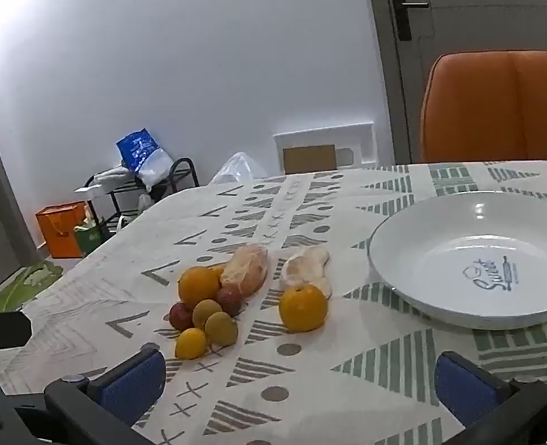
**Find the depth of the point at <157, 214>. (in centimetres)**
Around 66.3 centimetres.

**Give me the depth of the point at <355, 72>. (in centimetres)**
Maybe 169.4 centimetres.

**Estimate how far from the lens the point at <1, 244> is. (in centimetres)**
245.0 centimetres from the camera.

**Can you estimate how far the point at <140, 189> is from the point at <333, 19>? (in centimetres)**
I get 127.2 centimetres.

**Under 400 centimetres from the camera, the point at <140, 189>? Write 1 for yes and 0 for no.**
1

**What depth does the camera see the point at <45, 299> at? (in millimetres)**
467 millimetres or so.

